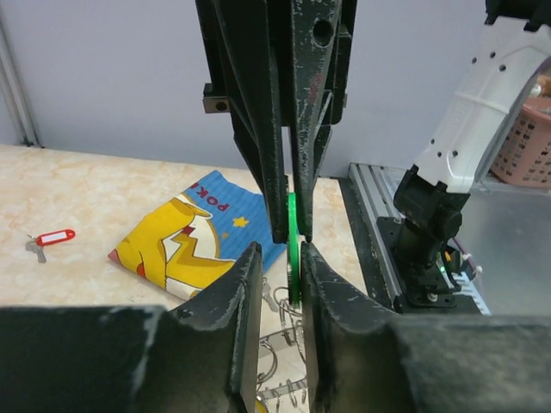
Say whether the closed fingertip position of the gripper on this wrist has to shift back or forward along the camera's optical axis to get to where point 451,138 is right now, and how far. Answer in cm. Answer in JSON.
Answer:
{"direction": "forward", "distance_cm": 25.8}

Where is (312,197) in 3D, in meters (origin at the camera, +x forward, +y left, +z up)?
(0.135, -0.013, 0.004)

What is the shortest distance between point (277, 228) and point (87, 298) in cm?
37.5

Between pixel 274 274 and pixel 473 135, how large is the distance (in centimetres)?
30.9

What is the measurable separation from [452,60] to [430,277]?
0.446 metres

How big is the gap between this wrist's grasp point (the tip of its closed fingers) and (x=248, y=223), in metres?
0.381

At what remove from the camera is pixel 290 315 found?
42.0cm

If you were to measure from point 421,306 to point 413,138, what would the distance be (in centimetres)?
43.2

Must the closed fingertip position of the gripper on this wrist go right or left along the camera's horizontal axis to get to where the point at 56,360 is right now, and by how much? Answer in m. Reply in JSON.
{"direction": "left", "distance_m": 0.022}

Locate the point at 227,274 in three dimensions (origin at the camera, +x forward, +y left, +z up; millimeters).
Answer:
(107, 17, -21)

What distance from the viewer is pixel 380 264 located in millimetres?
540

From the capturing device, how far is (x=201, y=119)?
0.728 meters

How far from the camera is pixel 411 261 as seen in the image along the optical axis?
0.505 m

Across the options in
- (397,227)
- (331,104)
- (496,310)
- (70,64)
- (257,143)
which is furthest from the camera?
(70,64)

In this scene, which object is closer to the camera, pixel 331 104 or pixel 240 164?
pixel 331 104

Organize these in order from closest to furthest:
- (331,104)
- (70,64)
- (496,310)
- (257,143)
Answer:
(257,143) → (331,104) → (496,310) → (70,64)

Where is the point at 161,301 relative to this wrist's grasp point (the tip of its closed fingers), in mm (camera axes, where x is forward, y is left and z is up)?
(269, 149, -99)

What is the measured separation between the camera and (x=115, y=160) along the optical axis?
68.7 centimetres

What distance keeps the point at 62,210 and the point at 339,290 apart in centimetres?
57.7

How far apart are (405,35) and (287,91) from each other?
0.618 metres

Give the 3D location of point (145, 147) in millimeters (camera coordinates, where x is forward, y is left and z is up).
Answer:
(765, 308, 136)

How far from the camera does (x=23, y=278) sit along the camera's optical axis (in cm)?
42.2

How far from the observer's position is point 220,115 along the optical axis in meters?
0.725

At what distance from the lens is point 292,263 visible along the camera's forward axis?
13.0 centimetres

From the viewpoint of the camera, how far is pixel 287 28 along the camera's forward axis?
0.127 m
